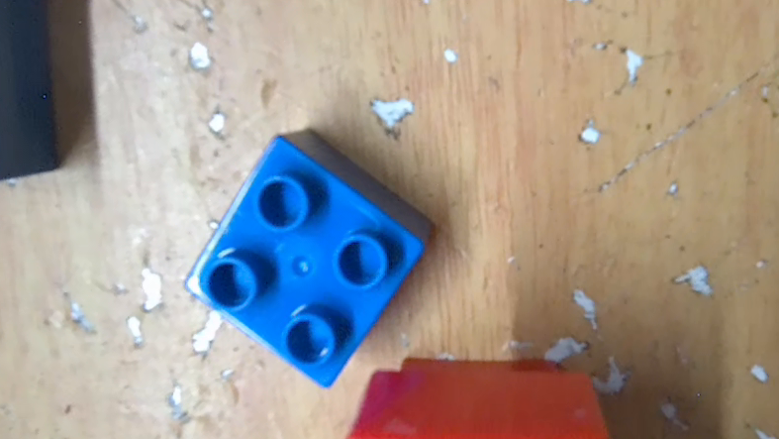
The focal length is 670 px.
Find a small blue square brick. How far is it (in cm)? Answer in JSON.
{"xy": [314, 252], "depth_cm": 11.5}
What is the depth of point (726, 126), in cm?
12.8
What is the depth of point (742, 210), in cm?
13.1
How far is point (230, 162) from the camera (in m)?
0.132
